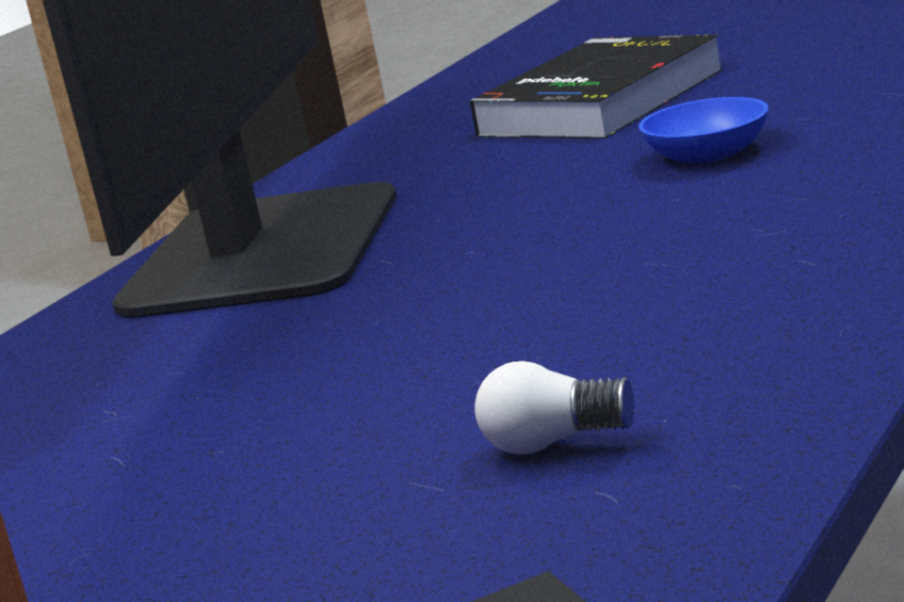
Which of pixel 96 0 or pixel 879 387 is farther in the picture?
pixel 96 0

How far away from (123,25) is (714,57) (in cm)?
62.5

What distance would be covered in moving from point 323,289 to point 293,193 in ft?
0.740

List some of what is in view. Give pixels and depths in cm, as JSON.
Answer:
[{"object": "monitor", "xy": [185, 117], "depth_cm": 116.9}, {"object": "bowl", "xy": [702, 122], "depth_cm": 136.0}]

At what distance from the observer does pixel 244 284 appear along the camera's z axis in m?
1.217

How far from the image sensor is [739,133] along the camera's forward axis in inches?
50.49

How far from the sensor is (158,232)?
3461mm

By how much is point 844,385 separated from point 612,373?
0.429 ft

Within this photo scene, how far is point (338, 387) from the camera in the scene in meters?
1.040

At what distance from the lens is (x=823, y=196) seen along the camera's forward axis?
119.4cm

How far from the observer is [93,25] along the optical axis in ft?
3.403

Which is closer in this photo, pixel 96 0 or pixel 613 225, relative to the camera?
pixel 96 0

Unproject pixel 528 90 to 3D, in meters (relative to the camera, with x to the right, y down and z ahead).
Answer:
(0.063, -0.173, 1.483)

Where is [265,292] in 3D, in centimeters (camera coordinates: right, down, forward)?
(-12.4, -0.6, 120.2)

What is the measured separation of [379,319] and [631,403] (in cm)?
27.8

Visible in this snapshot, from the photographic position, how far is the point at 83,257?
12.826 ft

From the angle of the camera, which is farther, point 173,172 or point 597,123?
point 597,123

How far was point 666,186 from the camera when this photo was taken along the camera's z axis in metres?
1.277
